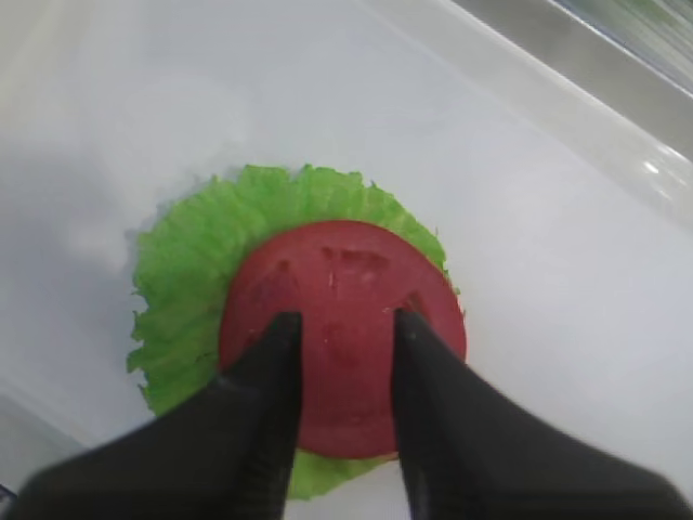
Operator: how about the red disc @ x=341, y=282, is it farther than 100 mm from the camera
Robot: Yes.
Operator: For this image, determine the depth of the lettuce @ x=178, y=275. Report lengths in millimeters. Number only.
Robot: 189
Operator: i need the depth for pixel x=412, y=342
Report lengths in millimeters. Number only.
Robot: 100
